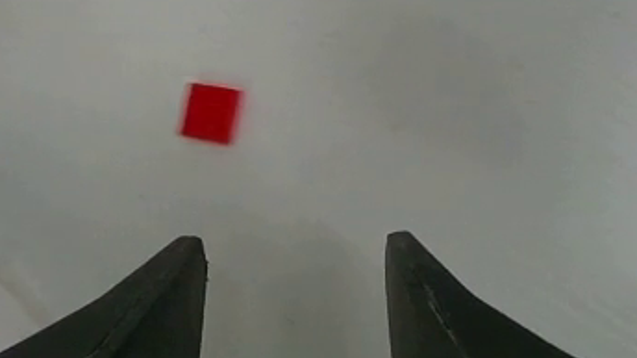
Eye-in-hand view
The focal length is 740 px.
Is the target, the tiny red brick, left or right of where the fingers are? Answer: left
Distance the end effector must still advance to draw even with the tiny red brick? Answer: 68 millimeters
